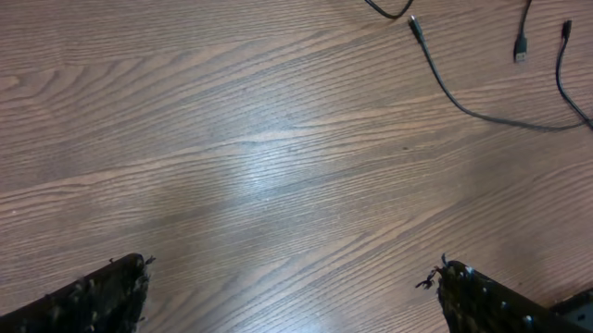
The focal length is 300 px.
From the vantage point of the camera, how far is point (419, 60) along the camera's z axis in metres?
0.446

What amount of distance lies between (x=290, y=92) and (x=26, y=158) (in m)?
0.311

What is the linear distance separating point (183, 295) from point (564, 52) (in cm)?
70.6

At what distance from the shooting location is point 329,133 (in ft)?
1.338

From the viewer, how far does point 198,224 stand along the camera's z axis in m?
0.364

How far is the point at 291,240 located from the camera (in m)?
0.388

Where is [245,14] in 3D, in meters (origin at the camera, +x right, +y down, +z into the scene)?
(-0.069, -0.200, 0.393)

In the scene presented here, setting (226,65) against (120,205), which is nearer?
(120,205)

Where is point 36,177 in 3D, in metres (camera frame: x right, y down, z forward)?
(-0.288, 0.011, 0.329)

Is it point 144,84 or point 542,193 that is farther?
point 542,193

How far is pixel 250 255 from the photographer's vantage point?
37.5 cm

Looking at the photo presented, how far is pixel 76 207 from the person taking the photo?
0.336m

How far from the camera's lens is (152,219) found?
13.89 inches

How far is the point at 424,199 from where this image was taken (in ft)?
1.424

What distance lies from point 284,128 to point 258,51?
0.350 ft

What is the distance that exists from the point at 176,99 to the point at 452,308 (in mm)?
362

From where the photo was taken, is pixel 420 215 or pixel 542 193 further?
pixel 542 193
